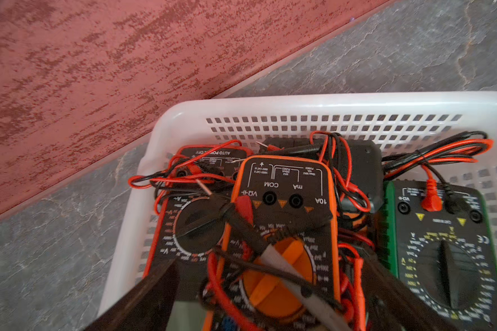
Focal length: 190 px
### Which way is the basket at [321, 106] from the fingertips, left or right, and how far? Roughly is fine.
right: 0.05 meters

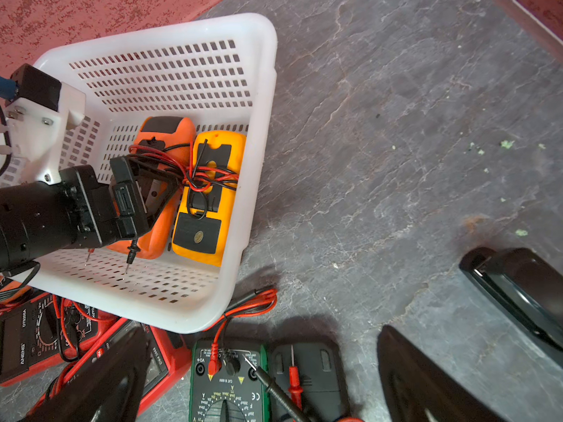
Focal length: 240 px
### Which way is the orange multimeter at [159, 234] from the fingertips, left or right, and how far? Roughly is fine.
left: 0.11 meters

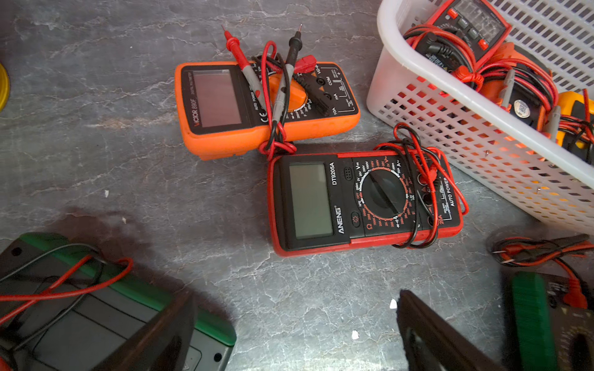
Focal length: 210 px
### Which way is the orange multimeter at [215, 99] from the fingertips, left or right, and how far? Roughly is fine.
left: 0.07 meters

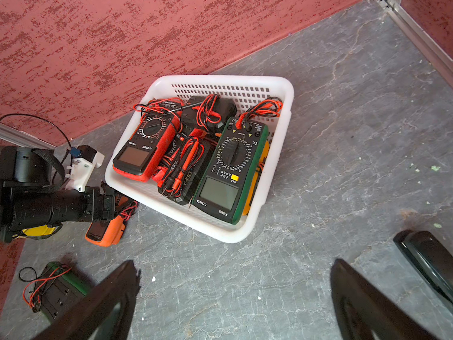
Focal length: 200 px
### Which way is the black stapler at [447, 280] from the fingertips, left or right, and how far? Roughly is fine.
right: 0.24 meters

